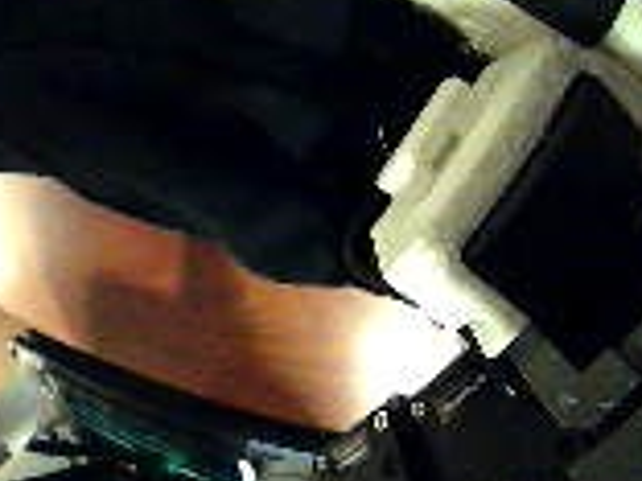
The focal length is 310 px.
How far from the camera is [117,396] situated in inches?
12.15

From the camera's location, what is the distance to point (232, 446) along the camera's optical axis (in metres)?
0.276

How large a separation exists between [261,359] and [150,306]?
0.247 feet

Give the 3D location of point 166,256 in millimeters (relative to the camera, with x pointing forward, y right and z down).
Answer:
(155, -83, 10)

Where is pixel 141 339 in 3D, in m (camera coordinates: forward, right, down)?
(0.180, -0.117, 0.067)

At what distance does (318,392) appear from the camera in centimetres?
15.8

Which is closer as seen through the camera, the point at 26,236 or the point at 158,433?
the point at 26,236

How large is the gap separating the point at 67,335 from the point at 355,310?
0.805 feet

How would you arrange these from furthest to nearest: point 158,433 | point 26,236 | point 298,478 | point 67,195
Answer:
point 158,433 > point 298,478 > point 26,236 > point 67,195

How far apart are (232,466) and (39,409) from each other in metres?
0.335

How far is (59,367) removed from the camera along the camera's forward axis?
0.331m

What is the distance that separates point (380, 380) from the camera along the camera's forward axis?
148mm

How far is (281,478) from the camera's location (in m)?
0.260

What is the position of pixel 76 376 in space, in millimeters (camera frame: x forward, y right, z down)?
(325, -328, 191)

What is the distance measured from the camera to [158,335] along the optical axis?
175 millimetres

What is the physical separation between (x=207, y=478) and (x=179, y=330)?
29.3cm

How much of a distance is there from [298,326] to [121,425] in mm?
377

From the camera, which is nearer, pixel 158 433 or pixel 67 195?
pixel 67 195

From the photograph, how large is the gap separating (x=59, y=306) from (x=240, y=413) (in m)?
0.208

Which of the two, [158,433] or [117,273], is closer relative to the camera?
[117,273]

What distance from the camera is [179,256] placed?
0.500 feet

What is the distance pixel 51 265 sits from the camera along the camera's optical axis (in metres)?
0.186

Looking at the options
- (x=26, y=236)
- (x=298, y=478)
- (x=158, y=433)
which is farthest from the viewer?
(x=158, y=433)
